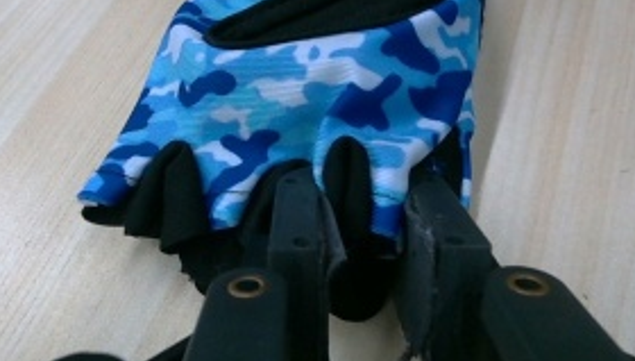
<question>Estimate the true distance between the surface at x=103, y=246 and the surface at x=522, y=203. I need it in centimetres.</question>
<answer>10.7 centimetres</answer>
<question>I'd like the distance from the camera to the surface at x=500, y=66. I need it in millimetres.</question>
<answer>132 millimetres</answer>
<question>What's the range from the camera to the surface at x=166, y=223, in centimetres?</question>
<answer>9.2 centimetres</answer>
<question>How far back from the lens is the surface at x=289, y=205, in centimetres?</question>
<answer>8.1 centimetres</answer>
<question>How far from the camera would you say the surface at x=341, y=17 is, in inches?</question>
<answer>3.8 inches</answer>
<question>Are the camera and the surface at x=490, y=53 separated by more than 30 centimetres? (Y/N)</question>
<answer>N</answer>
